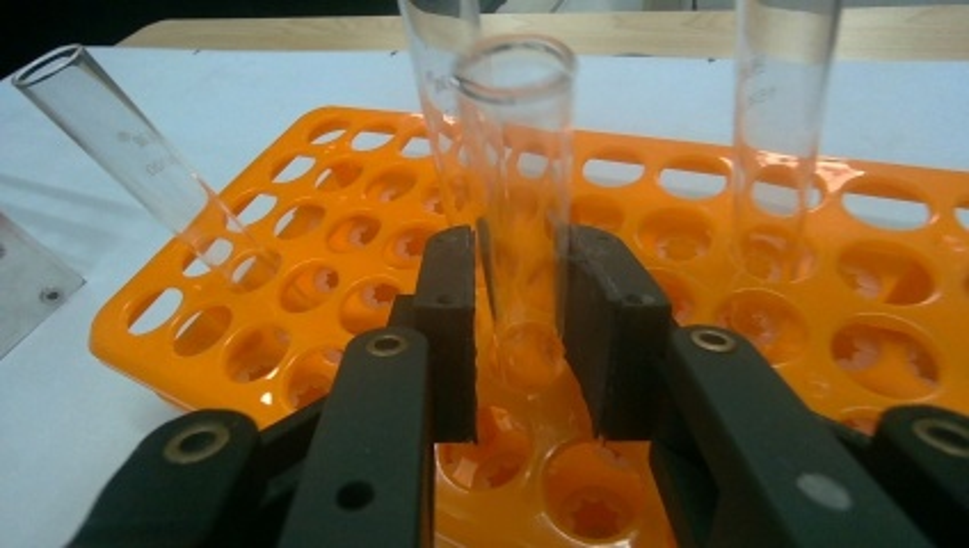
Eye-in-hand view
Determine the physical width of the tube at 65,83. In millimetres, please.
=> Somewhere near 15 mm.
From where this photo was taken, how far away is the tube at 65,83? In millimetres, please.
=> Around 101 mm.
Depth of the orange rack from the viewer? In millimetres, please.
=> The camera is 165 mm from the orange rack.
